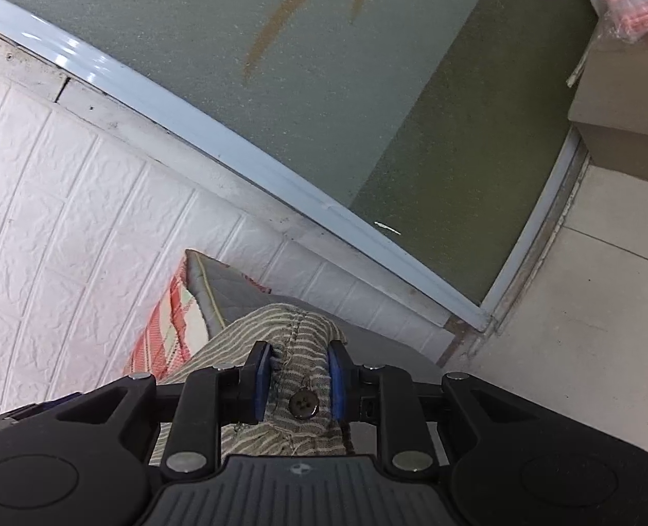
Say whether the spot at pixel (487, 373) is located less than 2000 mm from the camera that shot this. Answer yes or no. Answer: Yes
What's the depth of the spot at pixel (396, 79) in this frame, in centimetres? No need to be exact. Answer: 51 cm
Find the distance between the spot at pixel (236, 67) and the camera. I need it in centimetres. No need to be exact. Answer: 42 cm
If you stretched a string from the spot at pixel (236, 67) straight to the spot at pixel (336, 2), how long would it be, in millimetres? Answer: 169 mm
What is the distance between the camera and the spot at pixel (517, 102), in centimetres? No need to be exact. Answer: 61 cm
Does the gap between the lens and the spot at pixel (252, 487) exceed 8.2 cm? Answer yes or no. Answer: No
